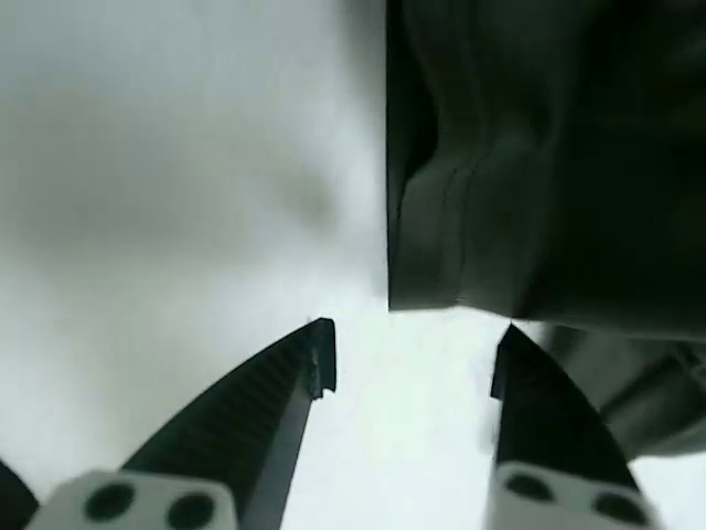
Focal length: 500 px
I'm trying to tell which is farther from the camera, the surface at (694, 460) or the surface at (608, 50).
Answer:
the surface at (694, 460)
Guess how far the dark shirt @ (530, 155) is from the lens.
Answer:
~135 mm
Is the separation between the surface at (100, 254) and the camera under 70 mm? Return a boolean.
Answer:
false
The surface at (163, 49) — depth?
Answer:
~123 mm
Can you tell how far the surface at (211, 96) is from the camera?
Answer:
~128 mm
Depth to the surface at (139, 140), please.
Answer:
~134 mm
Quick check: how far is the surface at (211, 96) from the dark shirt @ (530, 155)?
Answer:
~85 mm
